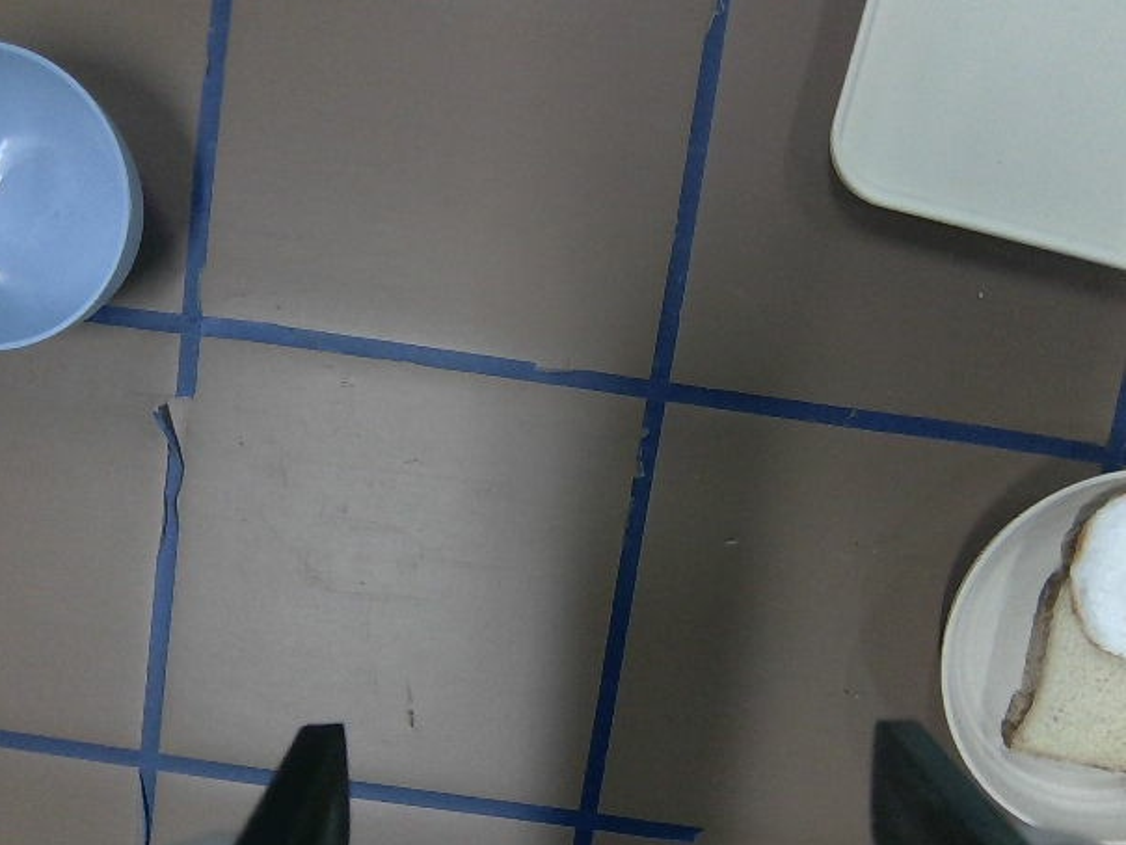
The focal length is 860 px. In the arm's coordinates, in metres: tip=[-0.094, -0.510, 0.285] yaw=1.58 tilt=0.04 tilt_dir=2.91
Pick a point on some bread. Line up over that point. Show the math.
Bread: at (1065, 715)
Spot straight below the gripper: (559, 502)
Error right in the image ≈ 0.259 m
Error up in the image ≈ -0.114 m
Image right, in the arm's axes = (cos(yaw), sin(yaw)) = (cos(1.58), sin(1.58)) = (-0.009, 1.000)
Image up, in the arm's axes = (-sin(yaw), cos(yaw)) = (-1.000, -0.009)
Move = error right · image right + error up · image up = 0.259 · (-0.009, 1.000) + (-0.114) · (-1.000, -0.009) = (0.112, 0.260) m
New position = tip + move = (-0.094, -0.510) + (0.112, 0.260) = (0.018, -0.250) m
Distance to move = √(0.112² + 0.260²) = 0.283 m
Lined up before moving (within 0.02 m)? 0.283 ≥ 0.02, so no
